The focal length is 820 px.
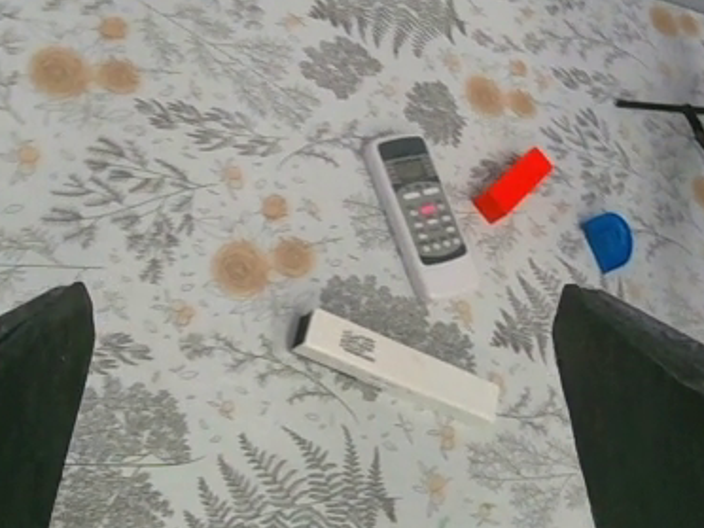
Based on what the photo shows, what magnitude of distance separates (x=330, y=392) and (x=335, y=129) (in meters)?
0.20

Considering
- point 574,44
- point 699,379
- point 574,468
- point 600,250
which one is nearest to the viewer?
point 699,379

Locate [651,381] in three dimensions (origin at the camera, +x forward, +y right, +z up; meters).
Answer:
(0.109, 0.040, -0.015)

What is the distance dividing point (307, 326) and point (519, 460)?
19.6 centimetres

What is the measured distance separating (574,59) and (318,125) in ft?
0.99

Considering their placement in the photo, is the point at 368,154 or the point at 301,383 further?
the point at 368,154

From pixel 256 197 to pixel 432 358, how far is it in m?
0.17

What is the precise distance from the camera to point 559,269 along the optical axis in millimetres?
686

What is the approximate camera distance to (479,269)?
64.9cm

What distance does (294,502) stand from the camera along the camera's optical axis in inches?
20.71

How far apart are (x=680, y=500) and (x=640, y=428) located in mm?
14

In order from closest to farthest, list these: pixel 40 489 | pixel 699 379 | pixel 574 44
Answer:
pixel 699 379
pixel 40 489
pixel 574 44

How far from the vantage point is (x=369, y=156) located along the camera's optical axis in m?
0.63

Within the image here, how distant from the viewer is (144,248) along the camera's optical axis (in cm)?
53.2

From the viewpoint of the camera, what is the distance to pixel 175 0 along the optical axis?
60.0cm

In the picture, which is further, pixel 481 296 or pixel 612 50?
pixel 612 50

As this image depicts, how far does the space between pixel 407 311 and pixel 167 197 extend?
193 millimetres

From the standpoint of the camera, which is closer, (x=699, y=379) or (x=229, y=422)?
(x=699, y=379)

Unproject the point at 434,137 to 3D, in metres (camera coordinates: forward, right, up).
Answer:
(0.670, 0.068, 0.105)

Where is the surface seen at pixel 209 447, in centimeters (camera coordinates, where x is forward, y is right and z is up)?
(51.2, -8.9, -11.3)

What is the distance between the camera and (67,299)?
137 mm

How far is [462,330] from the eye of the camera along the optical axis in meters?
0.62

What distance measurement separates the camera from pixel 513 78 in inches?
28.93
